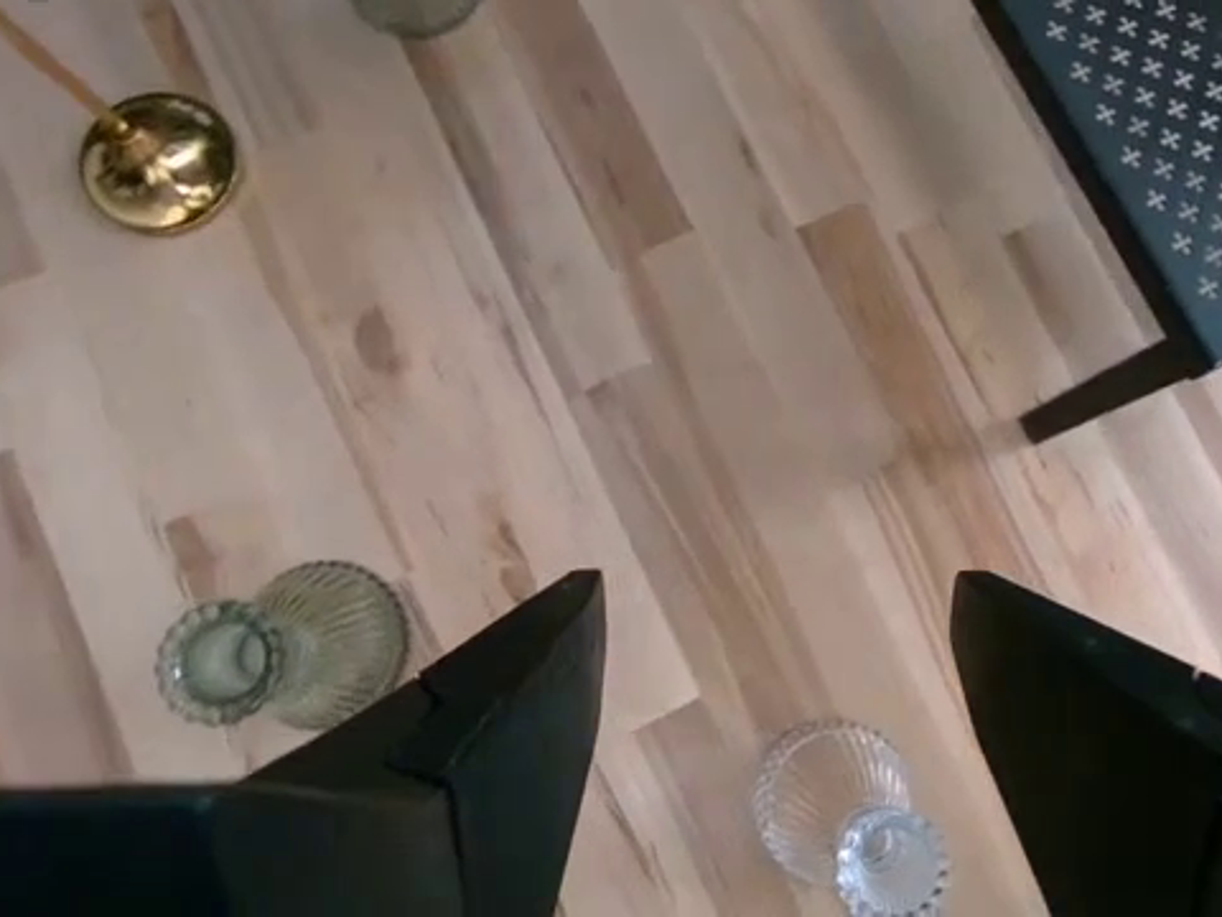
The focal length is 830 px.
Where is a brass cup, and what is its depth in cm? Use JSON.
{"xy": [159, 164], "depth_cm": 36.4}
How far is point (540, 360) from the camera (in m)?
0.378
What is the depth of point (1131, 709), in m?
0.069
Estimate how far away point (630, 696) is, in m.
0.361
